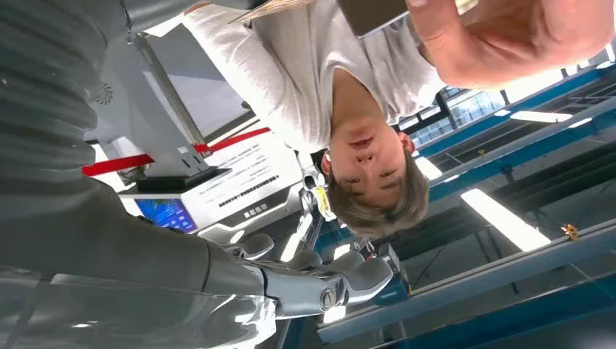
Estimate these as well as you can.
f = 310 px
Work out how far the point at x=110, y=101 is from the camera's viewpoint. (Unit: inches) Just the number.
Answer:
52.1
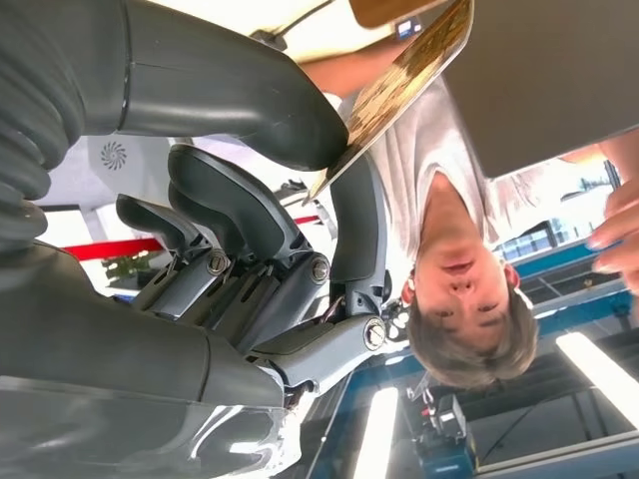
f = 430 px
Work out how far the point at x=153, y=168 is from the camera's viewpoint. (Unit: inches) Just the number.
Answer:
58.3
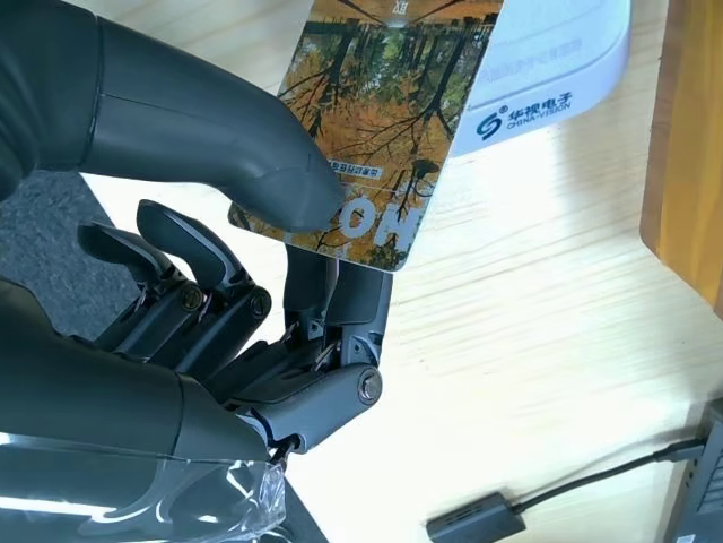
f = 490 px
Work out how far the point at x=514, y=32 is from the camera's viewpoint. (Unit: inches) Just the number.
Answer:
6.8
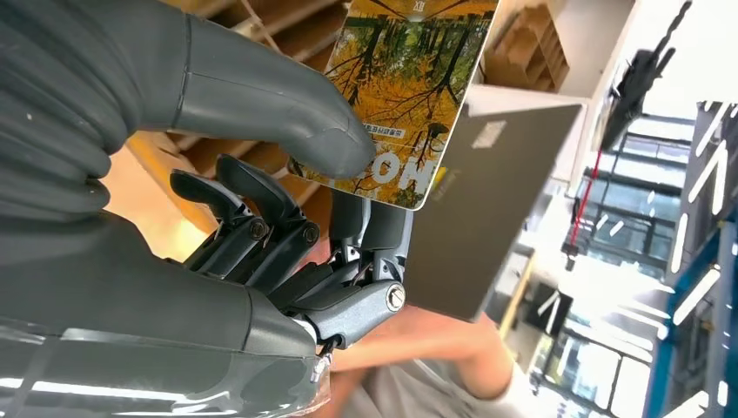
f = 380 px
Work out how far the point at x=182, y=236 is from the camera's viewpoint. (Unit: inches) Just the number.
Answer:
13.2
